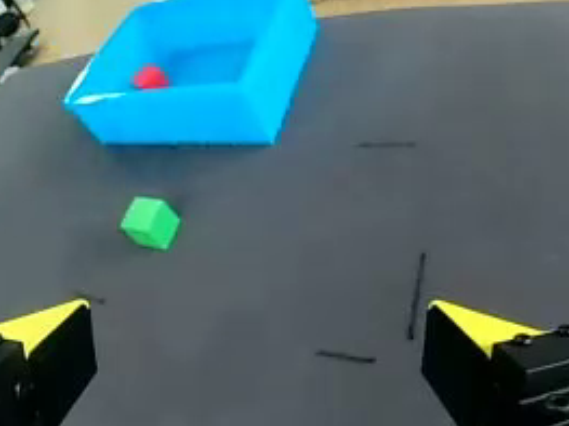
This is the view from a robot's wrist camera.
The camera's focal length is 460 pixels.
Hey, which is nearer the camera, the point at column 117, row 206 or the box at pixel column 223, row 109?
The box at pixel column 223, row 109.

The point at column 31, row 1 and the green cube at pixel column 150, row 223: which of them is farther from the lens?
The point at column 31, row 1.

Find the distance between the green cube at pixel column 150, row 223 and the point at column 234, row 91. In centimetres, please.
Approximately 12.1 cm.

